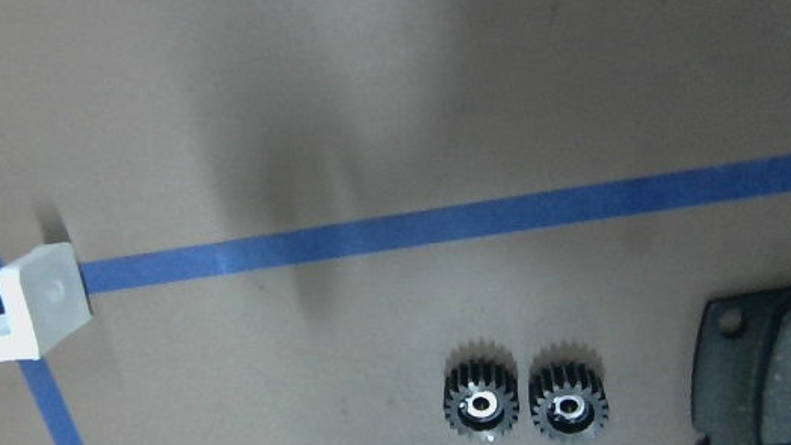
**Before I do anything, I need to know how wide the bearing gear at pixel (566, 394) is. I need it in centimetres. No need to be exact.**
2

